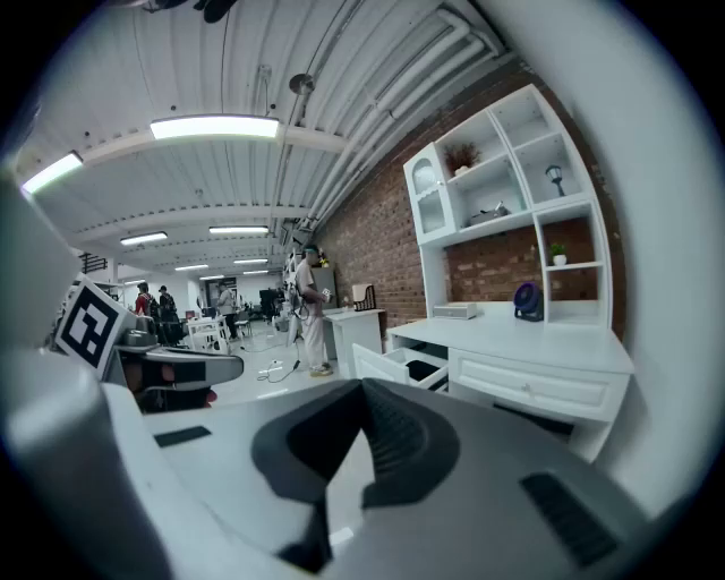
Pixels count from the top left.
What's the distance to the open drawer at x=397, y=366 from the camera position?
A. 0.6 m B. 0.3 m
A.
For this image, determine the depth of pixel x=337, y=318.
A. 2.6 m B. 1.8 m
B.
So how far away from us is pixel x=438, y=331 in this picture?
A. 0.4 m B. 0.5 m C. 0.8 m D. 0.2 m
C.
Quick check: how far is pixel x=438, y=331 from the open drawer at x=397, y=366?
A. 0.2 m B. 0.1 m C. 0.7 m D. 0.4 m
D.
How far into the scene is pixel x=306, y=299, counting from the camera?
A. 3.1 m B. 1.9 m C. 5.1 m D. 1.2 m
B.
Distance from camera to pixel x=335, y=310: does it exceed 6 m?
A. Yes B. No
B.
